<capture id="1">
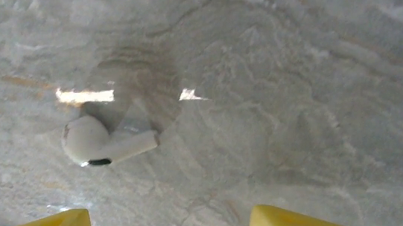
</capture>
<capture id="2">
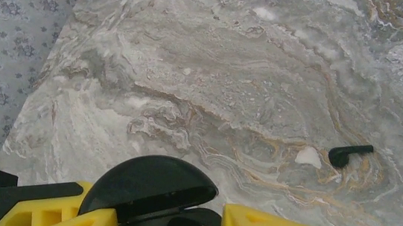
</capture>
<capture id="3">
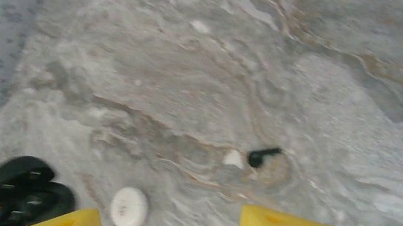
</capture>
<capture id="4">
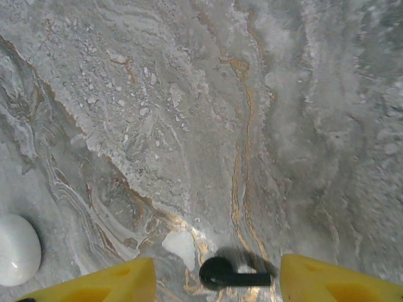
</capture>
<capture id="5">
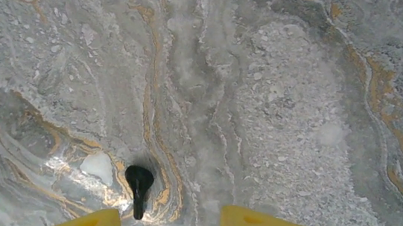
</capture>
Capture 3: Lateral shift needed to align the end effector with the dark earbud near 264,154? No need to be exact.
4 inches to the right
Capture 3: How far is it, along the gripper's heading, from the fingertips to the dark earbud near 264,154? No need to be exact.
approximately 7 inches
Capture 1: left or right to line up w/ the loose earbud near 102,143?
left
